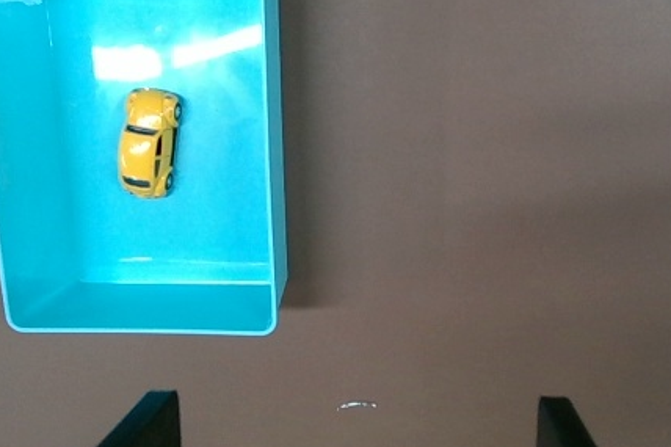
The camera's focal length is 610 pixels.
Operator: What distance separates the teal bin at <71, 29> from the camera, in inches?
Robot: 22.8 inches
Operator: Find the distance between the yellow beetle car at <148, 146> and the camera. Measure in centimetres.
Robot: 56.7 centimetres
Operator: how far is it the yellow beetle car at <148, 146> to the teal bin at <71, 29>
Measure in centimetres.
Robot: 14.0 centimetres
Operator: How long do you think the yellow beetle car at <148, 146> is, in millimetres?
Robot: 102 millimetres
